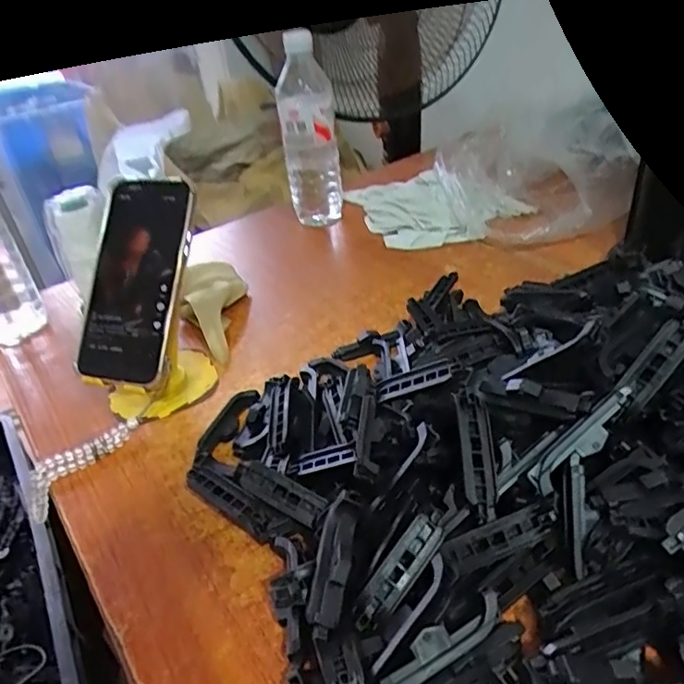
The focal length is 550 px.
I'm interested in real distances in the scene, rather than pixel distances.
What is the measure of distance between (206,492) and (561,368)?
238 millimetres

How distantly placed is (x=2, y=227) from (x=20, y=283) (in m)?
0.058

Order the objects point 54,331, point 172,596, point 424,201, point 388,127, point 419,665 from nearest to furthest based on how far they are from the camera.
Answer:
1. point 419,665
2. point 172,596
3. point 54,331
4. point 424,201
5. point 388,127

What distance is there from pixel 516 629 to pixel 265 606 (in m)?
0.136

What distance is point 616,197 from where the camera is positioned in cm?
65.0

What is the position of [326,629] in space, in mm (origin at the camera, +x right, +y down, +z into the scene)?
(-8, 143, 274)

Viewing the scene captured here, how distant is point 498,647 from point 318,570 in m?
0.097

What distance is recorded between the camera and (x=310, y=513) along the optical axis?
13.27 inches

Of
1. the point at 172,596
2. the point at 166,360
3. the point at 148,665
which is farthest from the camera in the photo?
the point at 166,360

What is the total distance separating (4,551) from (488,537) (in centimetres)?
73.9

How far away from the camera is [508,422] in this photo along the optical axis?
12.71 inches

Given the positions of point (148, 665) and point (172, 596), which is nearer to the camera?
point (148, 665)

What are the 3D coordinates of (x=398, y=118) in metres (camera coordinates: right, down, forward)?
(0.096, -0.378, 0.934)

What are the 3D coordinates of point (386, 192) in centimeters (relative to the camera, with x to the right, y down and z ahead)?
(6.1, -20.4, 75.6)

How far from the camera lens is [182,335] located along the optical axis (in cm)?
55.0

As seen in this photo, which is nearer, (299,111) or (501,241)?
(501,241)

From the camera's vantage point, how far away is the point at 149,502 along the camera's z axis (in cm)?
38.1

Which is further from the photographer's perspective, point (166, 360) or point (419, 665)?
point (166, 360)

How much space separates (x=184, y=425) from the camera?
1.458ft

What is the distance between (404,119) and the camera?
3.074ft

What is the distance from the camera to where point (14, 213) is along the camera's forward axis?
1336 mm

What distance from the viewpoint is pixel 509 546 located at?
0.298m

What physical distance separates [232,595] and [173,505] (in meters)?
0.089
